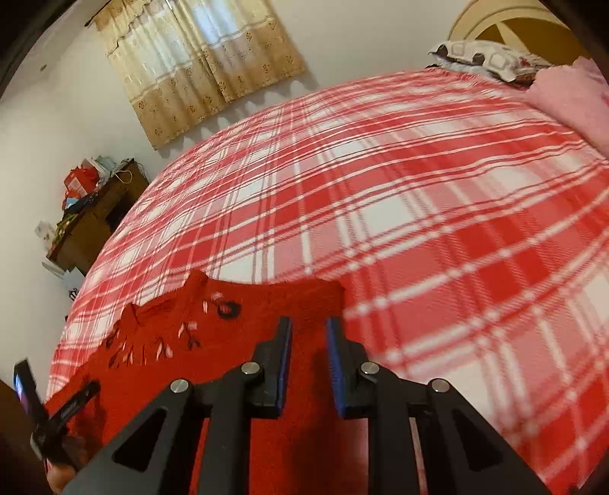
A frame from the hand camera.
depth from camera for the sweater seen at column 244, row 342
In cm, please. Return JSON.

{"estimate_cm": 17.1}

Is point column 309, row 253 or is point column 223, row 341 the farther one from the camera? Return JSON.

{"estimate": "point column 309, row 253"}

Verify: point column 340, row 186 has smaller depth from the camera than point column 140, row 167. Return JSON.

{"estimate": true}

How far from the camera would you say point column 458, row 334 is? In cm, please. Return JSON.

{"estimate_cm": 11.8}

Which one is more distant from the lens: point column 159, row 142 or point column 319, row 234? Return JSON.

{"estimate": "point column 159, row 142"}

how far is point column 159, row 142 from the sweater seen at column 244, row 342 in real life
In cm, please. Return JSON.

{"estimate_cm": 220.1}

